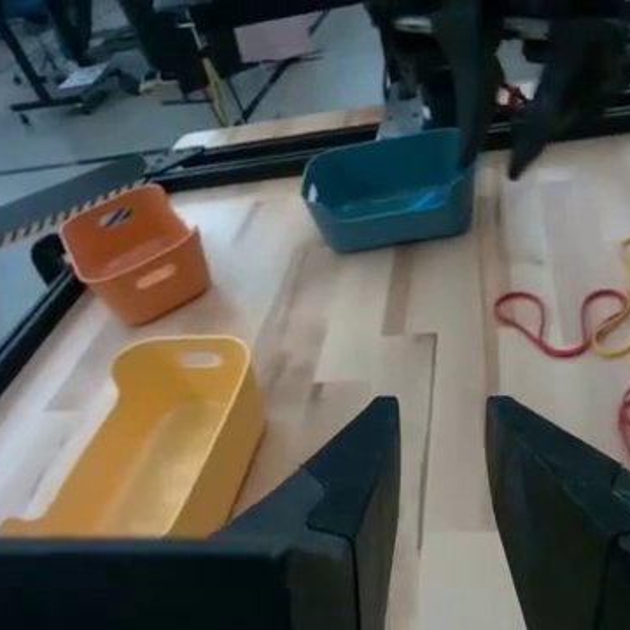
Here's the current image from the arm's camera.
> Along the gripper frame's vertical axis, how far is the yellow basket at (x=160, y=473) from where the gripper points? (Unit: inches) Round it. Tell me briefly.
Shift 6 in down.
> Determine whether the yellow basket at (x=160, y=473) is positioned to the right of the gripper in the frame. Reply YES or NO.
NO
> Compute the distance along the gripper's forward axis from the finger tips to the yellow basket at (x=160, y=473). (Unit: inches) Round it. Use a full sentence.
Along where the gripper points, the separation between its tips and the yellow basket at (x=160, y=473) is 8 in.
